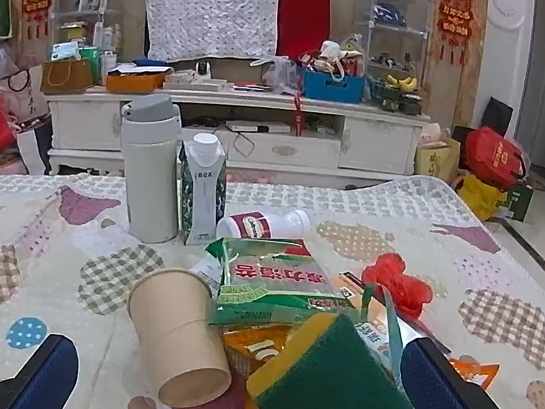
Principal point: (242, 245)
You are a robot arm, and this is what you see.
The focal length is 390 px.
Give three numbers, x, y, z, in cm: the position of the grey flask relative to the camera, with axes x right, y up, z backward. -10.0, 7.3, -42.7
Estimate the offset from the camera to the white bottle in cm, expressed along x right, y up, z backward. 2.8, 1.1, -43.8
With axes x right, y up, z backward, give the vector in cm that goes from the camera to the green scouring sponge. 4.4, -8.3, -18.9
